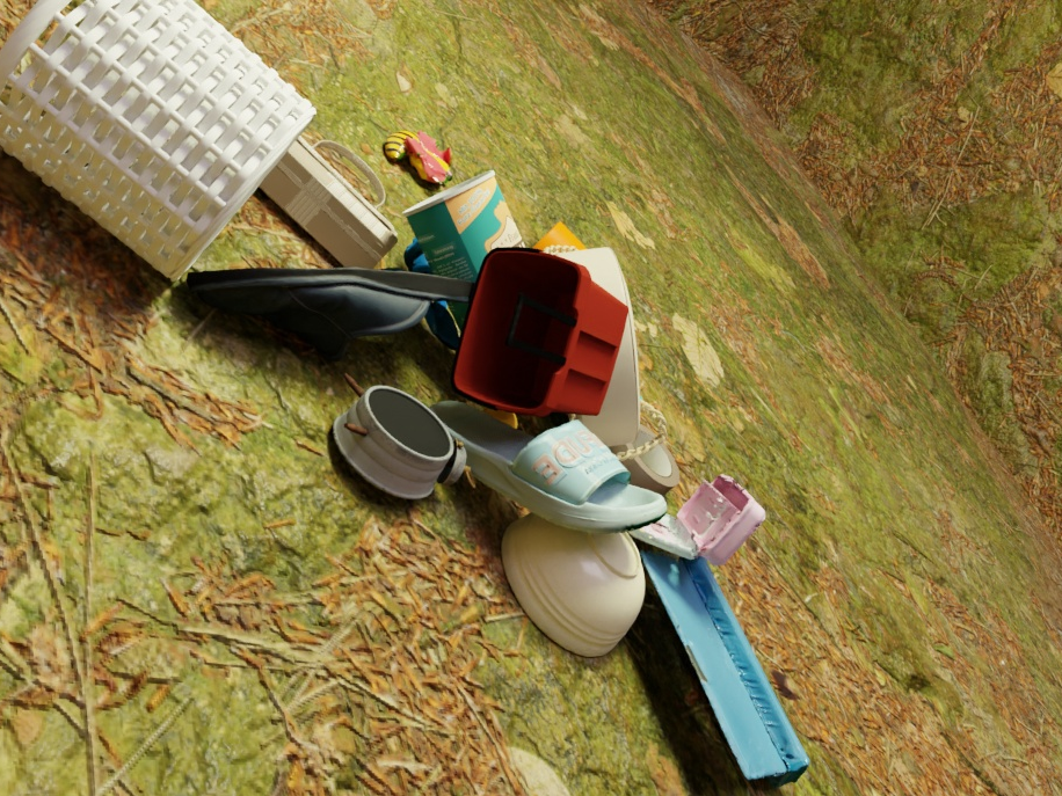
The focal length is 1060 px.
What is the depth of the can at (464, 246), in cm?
106.5
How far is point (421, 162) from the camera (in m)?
1.32
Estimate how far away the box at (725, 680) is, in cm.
102.2
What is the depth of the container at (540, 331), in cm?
94.7
